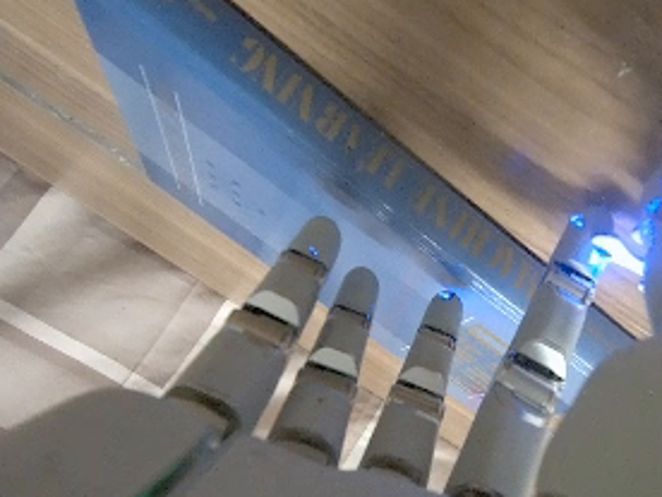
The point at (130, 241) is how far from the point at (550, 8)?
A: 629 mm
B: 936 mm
A: 629 mm
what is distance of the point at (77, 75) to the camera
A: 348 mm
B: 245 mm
A: 348 mm
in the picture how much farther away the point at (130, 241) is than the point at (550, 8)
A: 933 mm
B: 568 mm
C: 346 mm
B: 568 mm
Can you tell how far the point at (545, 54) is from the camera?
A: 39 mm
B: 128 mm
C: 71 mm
B: 128 mm
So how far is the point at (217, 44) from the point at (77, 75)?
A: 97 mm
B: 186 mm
B: 186 mm
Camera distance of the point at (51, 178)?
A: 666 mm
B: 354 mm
A: 666 mm
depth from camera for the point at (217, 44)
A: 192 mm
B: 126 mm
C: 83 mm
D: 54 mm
A: 192 mm
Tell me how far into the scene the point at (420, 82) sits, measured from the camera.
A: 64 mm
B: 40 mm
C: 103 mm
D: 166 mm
D: 166 mm
